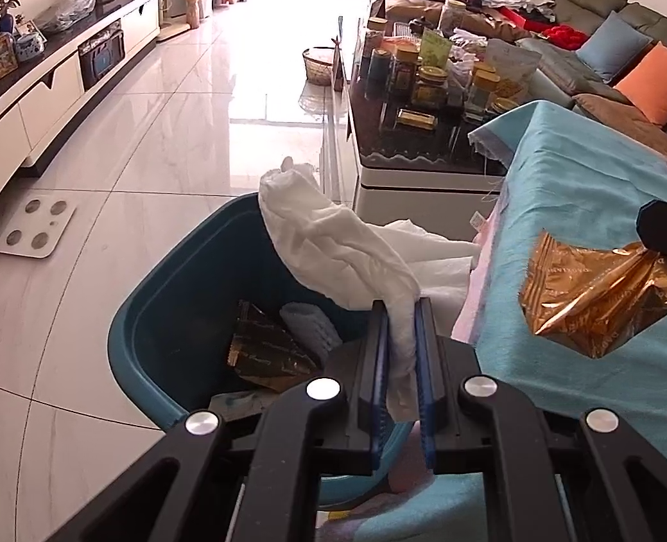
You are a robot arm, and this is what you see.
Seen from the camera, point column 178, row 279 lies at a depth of 27.1 centimetres.
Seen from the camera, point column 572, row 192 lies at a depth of 27.1 centimetres.
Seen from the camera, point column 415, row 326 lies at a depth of 11.2 centimetres.
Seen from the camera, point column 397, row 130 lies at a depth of 94.4 centimetres.
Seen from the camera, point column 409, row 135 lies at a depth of 93.4 centimetres.
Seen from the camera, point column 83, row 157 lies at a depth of 140.6 centimetres.
